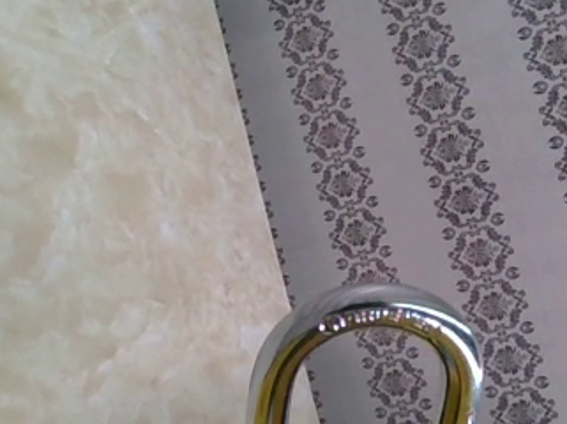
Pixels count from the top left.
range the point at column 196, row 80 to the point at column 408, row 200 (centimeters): 26.3
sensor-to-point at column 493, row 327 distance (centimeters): 73.0
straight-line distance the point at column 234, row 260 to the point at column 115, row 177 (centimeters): 16.4
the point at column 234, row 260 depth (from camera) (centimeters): 69.7
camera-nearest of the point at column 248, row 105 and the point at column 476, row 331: point at column 476, row 331
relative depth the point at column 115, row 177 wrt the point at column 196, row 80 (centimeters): -15.9
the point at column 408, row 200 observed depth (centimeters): 77.9
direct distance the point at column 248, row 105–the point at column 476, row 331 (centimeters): 38.2
